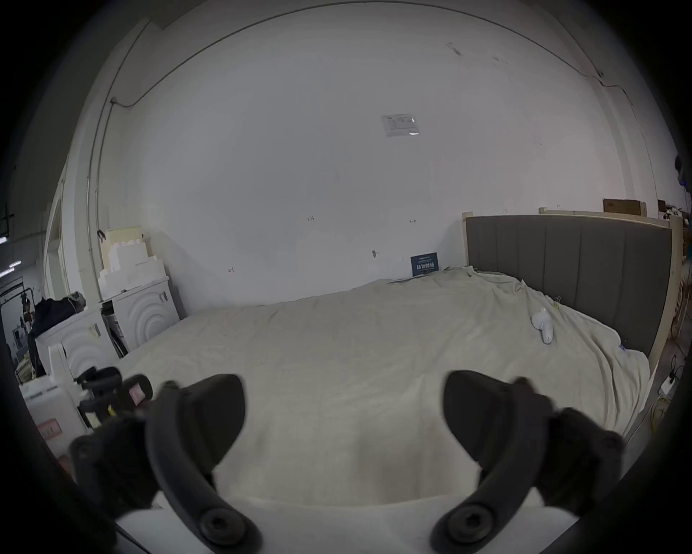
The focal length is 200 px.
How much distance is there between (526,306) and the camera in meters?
0.493

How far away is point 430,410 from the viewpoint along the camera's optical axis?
316 millimetres

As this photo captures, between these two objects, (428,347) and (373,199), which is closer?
(428,347)

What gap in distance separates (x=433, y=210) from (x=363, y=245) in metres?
0.492

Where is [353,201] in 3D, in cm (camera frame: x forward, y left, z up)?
(116.4, -4.0, 45.0)

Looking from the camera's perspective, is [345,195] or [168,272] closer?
[345,195]

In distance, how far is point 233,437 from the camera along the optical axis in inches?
2.50

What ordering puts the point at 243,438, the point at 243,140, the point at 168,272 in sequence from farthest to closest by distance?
the point at 168,272, the point at 243,140, the point at 243,438

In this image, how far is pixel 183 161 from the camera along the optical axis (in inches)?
43.36

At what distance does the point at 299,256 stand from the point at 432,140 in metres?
1.134

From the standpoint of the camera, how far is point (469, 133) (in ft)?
3.293

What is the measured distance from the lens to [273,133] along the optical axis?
106.3 cm

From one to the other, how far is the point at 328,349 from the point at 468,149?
1447mm

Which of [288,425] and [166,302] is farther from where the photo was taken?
[166,302]

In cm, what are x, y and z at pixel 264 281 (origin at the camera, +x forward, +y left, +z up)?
(129.4, 54.7, -2.7)

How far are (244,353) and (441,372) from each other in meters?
0.627

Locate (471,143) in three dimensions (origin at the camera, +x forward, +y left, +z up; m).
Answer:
(1.022, -0.843, 0.905)

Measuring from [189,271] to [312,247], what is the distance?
1.034 metres

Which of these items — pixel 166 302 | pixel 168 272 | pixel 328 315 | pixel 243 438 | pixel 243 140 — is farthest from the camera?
pixel 168 272

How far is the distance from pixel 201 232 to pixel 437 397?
1633 mm

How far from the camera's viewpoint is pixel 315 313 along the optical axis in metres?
0.915

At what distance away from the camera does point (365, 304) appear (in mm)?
901

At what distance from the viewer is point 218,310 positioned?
1249 millimetres
